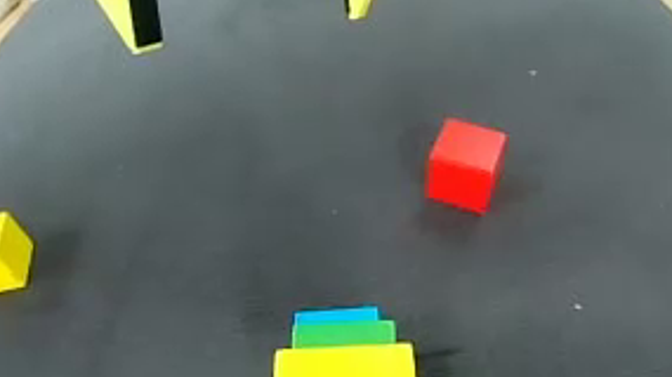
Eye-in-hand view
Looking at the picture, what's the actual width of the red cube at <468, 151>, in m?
0.031 meters

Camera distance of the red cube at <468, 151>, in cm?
22.5 centimeters

